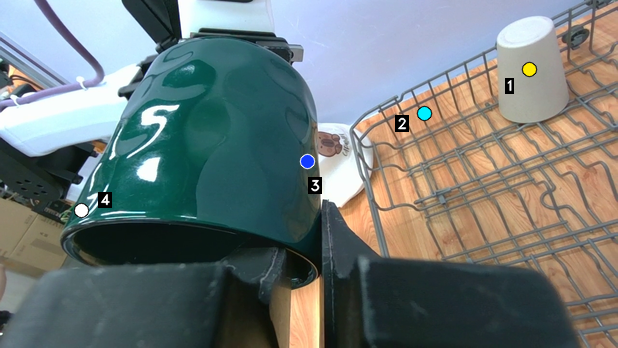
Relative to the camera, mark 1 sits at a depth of 40.5 cm.
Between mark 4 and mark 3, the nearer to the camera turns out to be mark 4.
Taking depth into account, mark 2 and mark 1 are 20.7 cm apart.
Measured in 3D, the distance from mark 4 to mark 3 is 7.4 cm.
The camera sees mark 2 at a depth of 60.0 cm.
